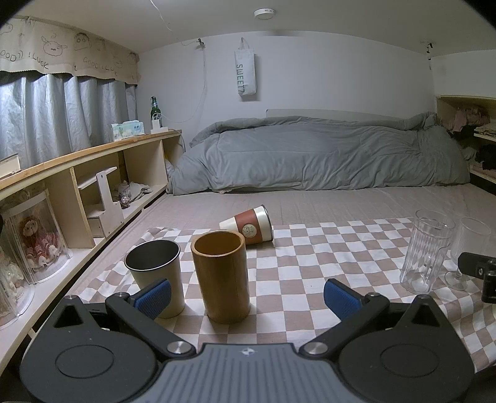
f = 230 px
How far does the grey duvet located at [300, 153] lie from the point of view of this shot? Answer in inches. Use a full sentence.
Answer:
Looking through the camera, the grey duvet located at [300, 153] is about 43.3 in away.
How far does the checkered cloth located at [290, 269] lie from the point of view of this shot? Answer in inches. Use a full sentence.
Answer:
Looking through the camera, the checkered cloth located at [290, 269] is about 16.5 in away.
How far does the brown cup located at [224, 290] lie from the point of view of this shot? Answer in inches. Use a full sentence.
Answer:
Looking through the camera, the brown cup located at [224, 290] is about 11.2 in away.
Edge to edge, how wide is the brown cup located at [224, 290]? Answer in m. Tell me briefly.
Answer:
The brown cup located at [224, 290] measures 0.065 m across.
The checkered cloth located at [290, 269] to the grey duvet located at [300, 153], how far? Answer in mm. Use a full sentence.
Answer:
The vector from the checkered cloth located at [290, 269] to the grey duvet located at [300, 153] has a length of 832 mm.
